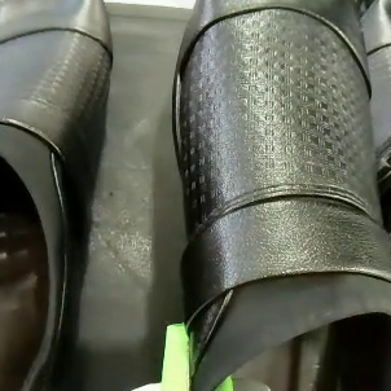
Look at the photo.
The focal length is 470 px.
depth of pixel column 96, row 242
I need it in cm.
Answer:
Depth: 24.8 cm.
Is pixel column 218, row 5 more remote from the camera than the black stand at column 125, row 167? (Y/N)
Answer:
N
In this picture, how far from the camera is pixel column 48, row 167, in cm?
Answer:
The camera is 16.3 cm from pixel column 48, row 167.
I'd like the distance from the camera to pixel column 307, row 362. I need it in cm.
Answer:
I'd say 13.6 cm.
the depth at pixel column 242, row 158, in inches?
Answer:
Its depth is about 5.0 in.
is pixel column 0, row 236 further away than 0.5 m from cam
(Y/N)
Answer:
N
